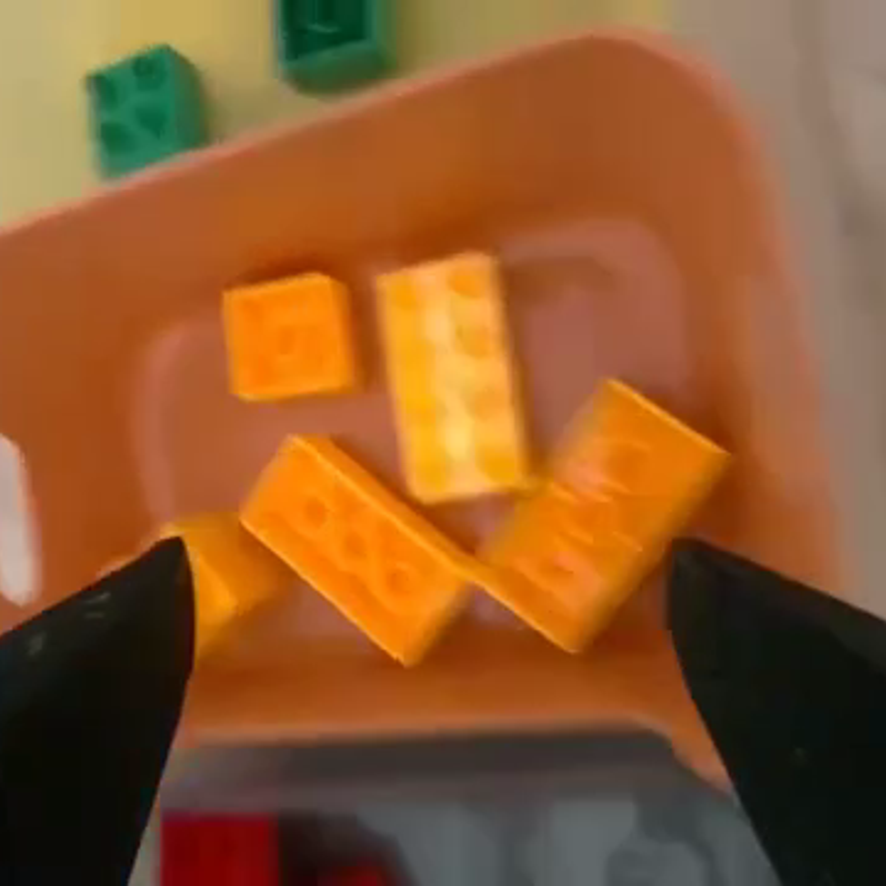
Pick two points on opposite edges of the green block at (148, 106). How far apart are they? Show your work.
Actual span ~ 3.7 cm
Edge pixels: (92, 128), (200, 87)
Span in the image = sqrt((200 - 92)**2 + (128 - 87)**2) = 116 px
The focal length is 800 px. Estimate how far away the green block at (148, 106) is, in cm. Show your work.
Distance = focal length * actual span / span in the image = 800 * 3.7 / 116 = 25.5 cm
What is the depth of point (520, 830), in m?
0.23
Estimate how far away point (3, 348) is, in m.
0.22
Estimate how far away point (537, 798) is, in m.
0.23
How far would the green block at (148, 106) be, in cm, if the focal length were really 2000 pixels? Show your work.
Distance = focal length * actual span / span in the image = 2000 * 3.7 / 116 = 63.8 cm
